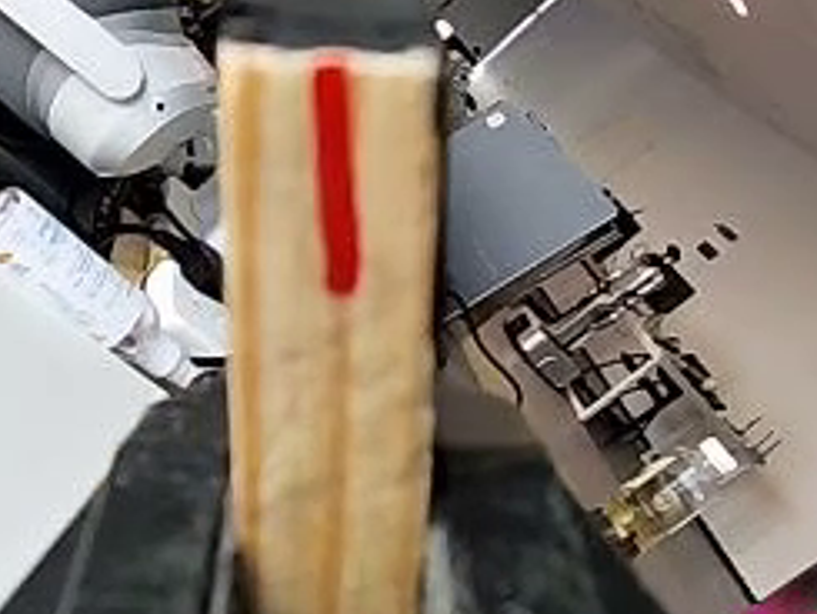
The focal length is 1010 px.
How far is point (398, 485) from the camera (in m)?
0.07
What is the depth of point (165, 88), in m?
0.53
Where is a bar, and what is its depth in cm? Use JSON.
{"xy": [328, 308], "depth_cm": 6.4}
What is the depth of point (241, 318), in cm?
6.4
